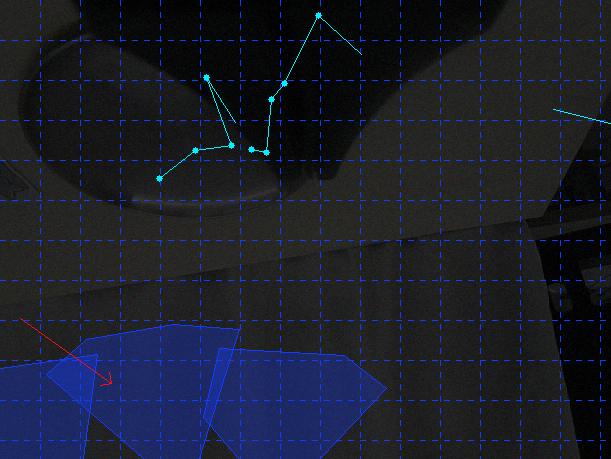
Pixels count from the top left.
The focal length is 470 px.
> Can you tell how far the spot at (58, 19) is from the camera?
12.5 in
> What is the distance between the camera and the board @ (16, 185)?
19.2 in
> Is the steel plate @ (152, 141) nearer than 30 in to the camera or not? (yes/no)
Yes
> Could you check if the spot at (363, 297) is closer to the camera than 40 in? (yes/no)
Yes
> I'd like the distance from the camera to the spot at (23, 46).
13.2 in
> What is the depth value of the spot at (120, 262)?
26.5 in
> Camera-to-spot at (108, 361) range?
27.4 in
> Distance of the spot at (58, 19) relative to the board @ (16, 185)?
9.2 in
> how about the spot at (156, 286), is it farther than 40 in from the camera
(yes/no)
No
